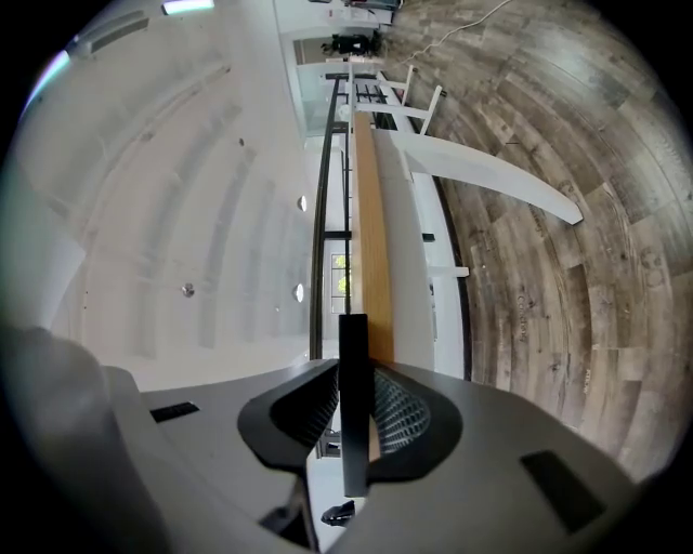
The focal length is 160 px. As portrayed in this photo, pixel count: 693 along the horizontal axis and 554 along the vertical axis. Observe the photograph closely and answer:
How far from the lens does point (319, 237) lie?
44.76 inches
